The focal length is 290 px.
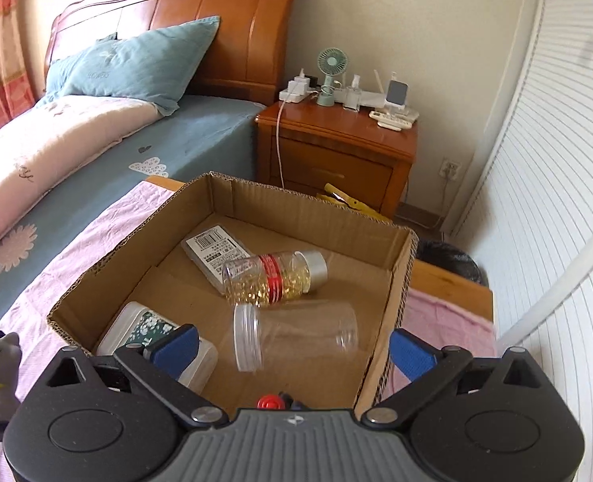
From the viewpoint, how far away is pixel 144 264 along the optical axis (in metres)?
0.282

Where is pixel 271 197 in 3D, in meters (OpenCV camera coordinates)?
(-0.028, -0.049, 0.331)

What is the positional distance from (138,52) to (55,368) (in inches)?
44.36

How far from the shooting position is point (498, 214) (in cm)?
79.3

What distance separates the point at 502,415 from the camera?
0.045m

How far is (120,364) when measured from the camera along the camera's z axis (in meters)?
0.071

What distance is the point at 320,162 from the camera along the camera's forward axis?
2.826 feet

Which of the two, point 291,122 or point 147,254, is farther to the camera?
point 291,122

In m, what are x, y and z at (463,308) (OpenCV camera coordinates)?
(0.200, 0.078, 0.308)

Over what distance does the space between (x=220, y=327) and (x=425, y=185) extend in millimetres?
1166

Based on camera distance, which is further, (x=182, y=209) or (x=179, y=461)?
(x=182, y=209)

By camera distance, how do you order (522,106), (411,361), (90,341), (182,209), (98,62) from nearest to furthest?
(411,361) → (90,341) → (182,209) → (522,106) → (98,62)

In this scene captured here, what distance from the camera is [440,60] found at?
840 mm

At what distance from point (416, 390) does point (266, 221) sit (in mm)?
305

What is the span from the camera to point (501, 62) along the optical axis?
0.735 meters

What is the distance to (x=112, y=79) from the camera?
798 millimetres

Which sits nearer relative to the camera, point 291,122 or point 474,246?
point 291,122

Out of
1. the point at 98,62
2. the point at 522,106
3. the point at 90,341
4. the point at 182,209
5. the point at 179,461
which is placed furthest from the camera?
the point at 98,62

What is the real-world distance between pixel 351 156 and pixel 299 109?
0.244m

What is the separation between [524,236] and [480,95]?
600 millimetres

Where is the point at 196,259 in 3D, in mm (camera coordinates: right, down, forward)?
(-107, 19, 304)

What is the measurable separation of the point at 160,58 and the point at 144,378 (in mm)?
1057

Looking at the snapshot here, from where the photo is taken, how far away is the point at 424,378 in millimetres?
68
